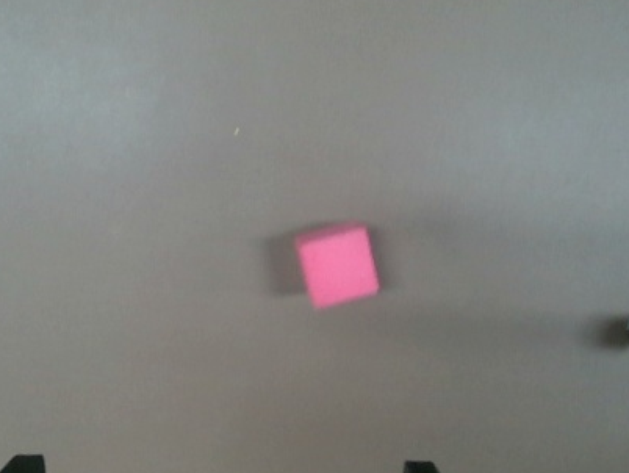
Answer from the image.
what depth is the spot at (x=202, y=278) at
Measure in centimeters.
Around 58.8 cm.
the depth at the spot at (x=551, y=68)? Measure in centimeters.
Around 59.7 cm.
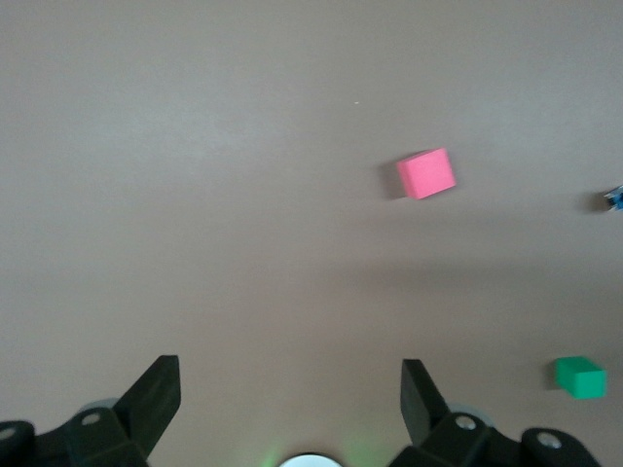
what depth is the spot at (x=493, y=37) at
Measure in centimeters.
Around 57.7 cm.
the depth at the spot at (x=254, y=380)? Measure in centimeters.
Around 68.0 cm.
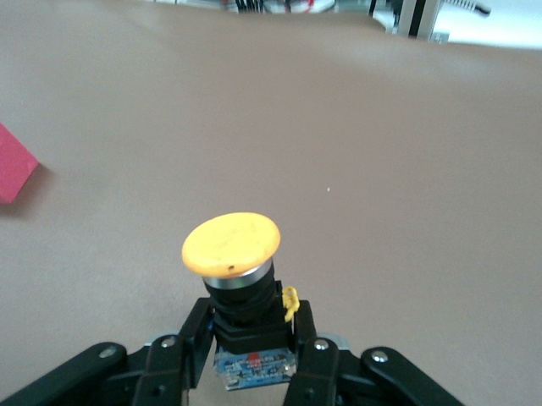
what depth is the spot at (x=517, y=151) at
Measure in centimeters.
Around 30.4 cm.
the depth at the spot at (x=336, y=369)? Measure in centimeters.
Around 10.3 cm.
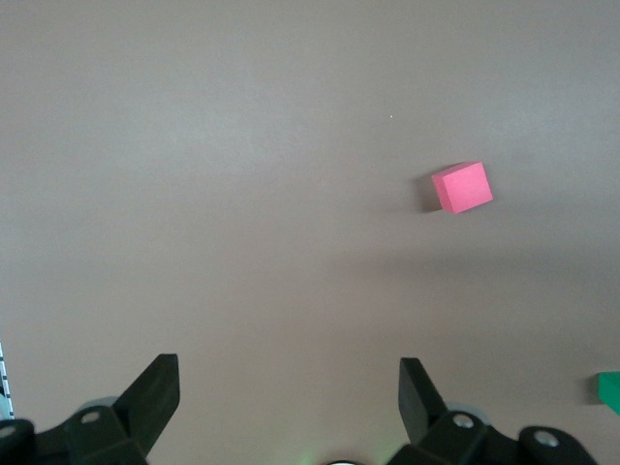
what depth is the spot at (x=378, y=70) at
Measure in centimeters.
Around 57.7 cm.
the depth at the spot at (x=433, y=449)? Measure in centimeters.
Around 9.0 cm.
